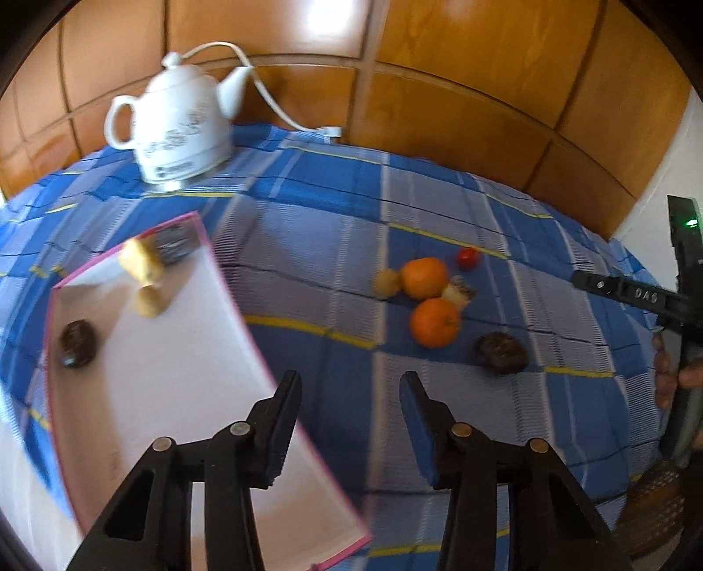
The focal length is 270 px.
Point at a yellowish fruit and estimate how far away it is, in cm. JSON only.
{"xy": [386, 282], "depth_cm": 22.6}
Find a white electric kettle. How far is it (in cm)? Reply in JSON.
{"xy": [175, 131], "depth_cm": 22.9}
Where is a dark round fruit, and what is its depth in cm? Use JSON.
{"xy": [501, 353], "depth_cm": 19.2}
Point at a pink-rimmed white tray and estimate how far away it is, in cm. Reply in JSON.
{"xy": [175, 373], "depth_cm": 16.4}
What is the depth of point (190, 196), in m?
0.280
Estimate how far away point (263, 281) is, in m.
0.220
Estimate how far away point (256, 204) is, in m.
0.277
